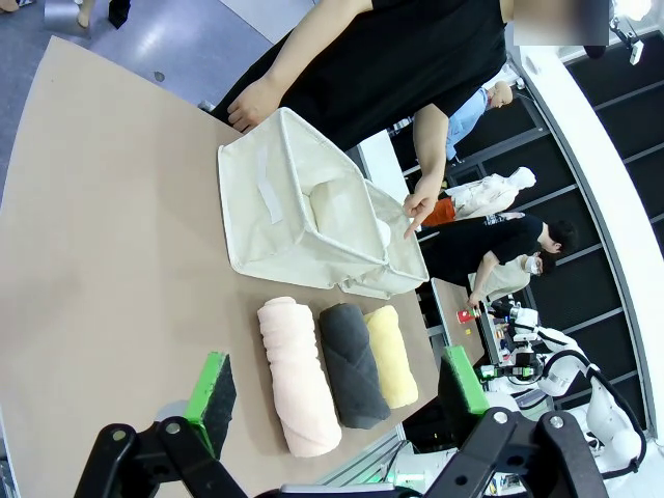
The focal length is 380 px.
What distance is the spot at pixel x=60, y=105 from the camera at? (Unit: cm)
It's 32.5 centimetres away.
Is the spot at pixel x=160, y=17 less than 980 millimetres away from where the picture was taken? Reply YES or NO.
NO
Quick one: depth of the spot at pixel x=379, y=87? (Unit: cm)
73.2 centimetres, roughly.
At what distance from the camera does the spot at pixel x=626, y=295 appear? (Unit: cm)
Around 302.9 centimetres.
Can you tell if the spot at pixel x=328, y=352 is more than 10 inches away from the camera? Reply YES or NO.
YES
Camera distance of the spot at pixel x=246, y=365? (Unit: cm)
I'd estimate 46.0 centimetres.
